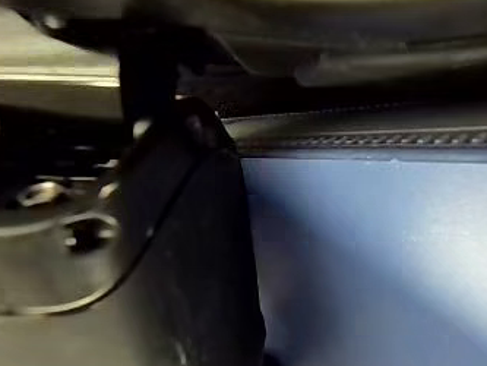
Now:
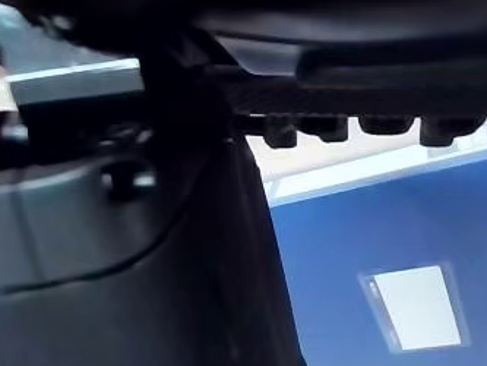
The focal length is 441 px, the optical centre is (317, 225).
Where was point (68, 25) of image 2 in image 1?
on the gripper
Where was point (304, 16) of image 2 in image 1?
on the gripper
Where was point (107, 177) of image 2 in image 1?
on the gripper
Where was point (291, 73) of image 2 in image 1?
on the gripper
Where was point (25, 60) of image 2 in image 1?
moved
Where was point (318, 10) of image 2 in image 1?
on the gripper
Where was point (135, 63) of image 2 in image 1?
moved
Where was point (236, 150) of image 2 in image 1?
on the gripper
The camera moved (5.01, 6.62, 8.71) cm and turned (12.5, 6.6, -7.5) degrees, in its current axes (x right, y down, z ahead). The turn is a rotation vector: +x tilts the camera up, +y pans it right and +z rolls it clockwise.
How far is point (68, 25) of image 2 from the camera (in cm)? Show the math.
Match in image 1: it moves with the camera, so can't triangulate
Depth by eye ~ 5.3 cm
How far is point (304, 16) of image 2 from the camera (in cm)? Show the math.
Match in image 1: it moves with the camera, so can't triangulate
Depth by eye ~ 5.0 cm
